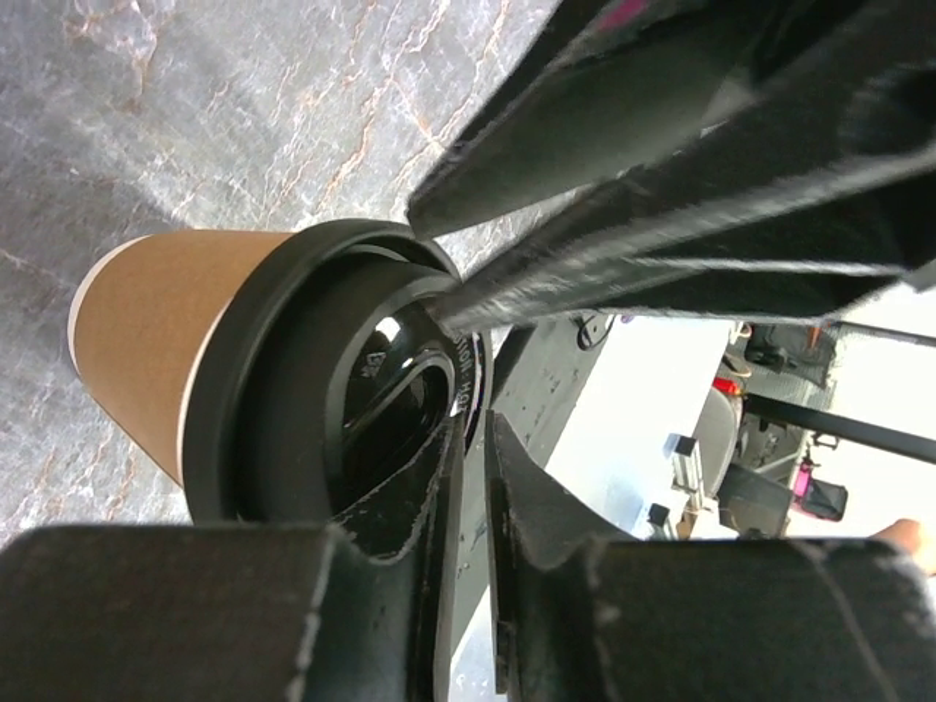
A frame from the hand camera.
Quick one: fingertip distance to the cup @ column 146, row 337?
[A] 28.9 centimeters
[B] 15.0 centimeters
[C] 7.8 centimeters
[D] 4.1 centimeters
Answer:
[C] 7.8 centimeters
